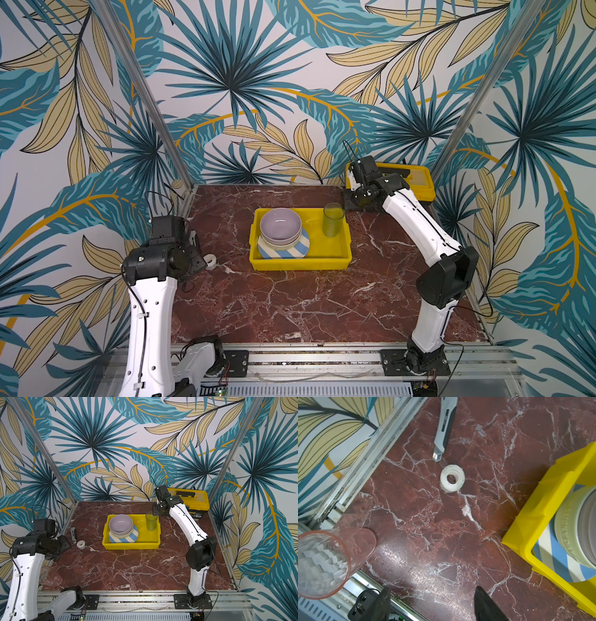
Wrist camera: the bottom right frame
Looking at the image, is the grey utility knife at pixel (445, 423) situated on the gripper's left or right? The answer is right.
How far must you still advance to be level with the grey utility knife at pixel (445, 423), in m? It's 0.300 m.
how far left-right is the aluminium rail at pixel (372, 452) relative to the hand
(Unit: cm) Probably 15.0 cm left.
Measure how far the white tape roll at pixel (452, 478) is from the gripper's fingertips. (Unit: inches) It's 10.7 in.
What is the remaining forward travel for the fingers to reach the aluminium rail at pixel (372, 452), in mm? About 323 mm, forward only.
